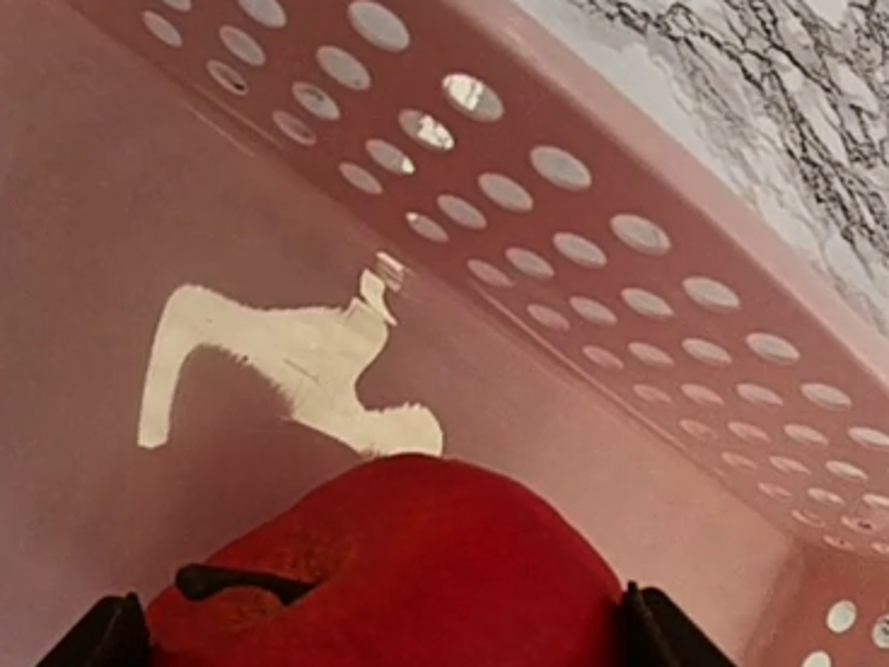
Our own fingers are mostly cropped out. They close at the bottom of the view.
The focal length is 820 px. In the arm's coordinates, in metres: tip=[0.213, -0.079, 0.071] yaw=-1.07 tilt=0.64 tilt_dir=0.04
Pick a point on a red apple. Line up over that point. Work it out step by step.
Red apple: pixel (414, 627)
Where the gripper would land: (380, 639)
Offset right in the image ~ -0.003 m
Offset up in the image ~ 0.009 m
Image right, in the arm's axes = (cos(yaw), sin(yaw)) = (cos(-1.07), sin(-1.07)) = (0.480, -0.877)
Image up, in the arm's axes = (-sin(yaw), cos(yaw)) = (0.877, 0.480)
Move = offset right * image right + offset up * image up = -0.003 * (0.480, -0.877) + 0.009 * (0.877, 0.480) = (0.006, 0.007) m
New position = tip + move = (0.213, -0.079) + (0.006, 0.007) = (0.219, -0.072) m
Length of the move = sqrt(0.006**2 + 0.007**2) = 0.009 m
Lined up before the move (within 0.02 m)? 0.009 < 0.02, so yes
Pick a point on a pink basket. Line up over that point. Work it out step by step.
Pink basket: pixel (71, 184)
Where the gripper would land: (380, 639)
Offset right in the image ~ -0.041 m
Offset up in the image ~ 0.068 m
Image right, in the arm's axes = (cos(yaw), sin(yaw)) = (cos(-1.07), sin(-1.07)) = (0.480, -0.877)
Image up, in the arm's axes = (-sin(yaw), cos(yaw)) = (0.877, 0.480)
Move = offset right * image right + offset up * image up = -0.041 * (0.480, -0.877) + 0.068 * (0.877, 0.480) = (0.040, 0.069) m
New position = tip + move = (0.213, -0.079) + (0.040, 0.069) = (0.253, -0.010) m
Length of the move = sqrt(0.040**2 + 0.069**2) = 0.080 m
Lined up before the move (within 0.02 m)? 0.080 >= 0.02, so no
